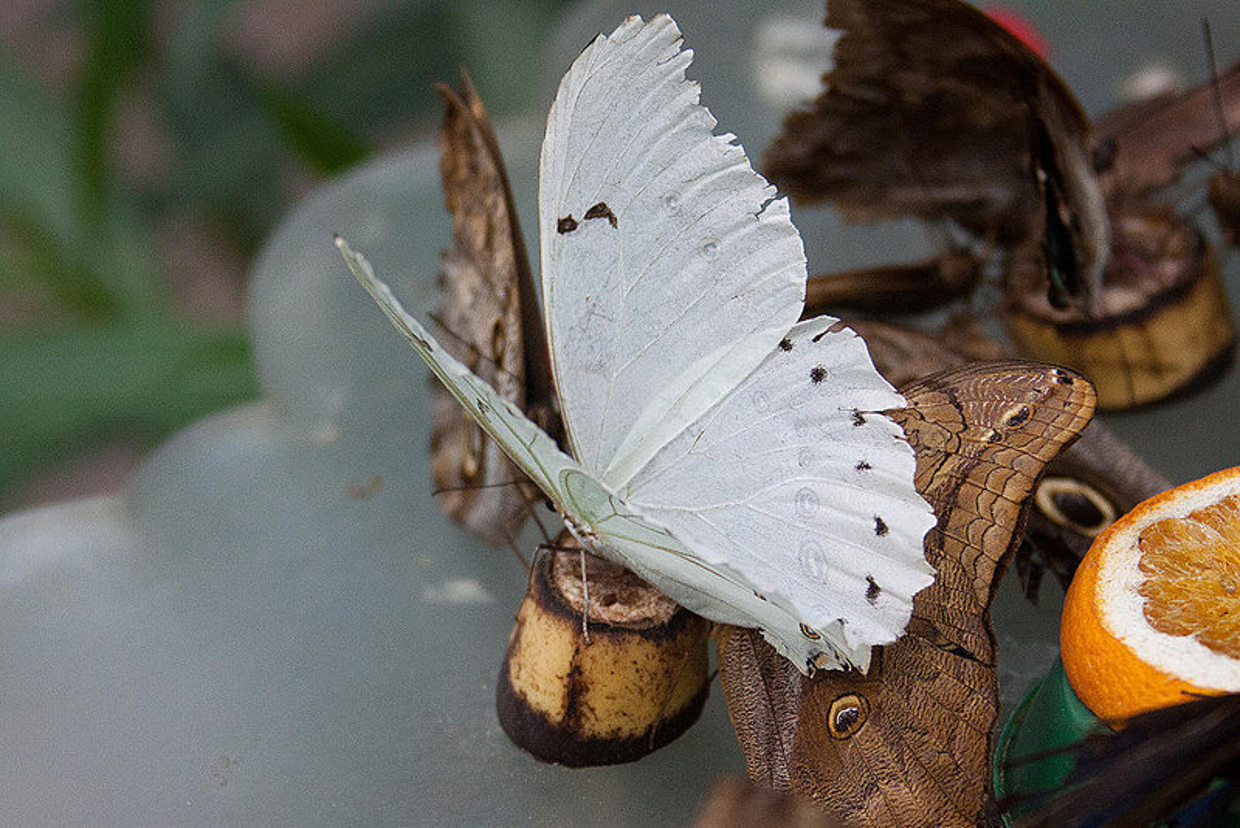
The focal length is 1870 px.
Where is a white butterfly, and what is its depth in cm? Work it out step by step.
Position in the image: (699, 374)
Edge pixels: (564, 76), (839, 662)
Apparent span = √((839 − 564)² + (662 − 76)²) = 647 px
Real span ≈ 7.6 cm
Distance from the camera = focal length × real span / apparent span = 1870 × 7.6 / 647 = 22.0 cm
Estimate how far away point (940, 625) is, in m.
0.216
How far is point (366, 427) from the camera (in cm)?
30.5
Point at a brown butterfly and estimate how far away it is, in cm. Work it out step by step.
Position in the image: (482, 324)
Edge pixels: (468, 78), (492, 543)
Apparent span = √((492 − 468)² + (543 − 78)²) = 466 px
Real span ≈ 6.5 cm
Distance from the camera = focal length × real span / apparent span = 1870 × 6.5 / 466 = 26.1 cm
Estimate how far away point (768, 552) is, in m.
0.215
